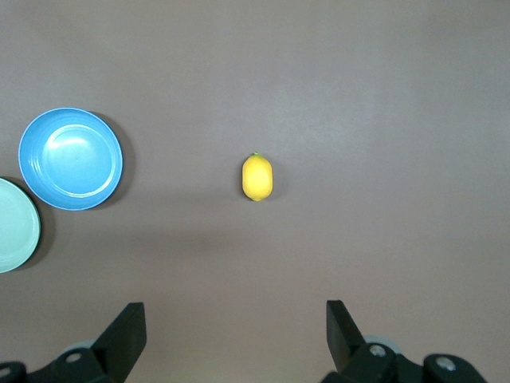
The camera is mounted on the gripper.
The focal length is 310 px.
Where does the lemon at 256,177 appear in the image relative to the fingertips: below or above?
In the image, the lemon at 256,177 is above the fingertips.
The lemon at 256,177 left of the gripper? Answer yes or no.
no
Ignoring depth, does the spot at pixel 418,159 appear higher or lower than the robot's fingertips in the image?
The spot at pixel 418,159 is higher in the image.
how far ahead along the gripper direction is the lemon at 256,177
16 in in the pointing direction.
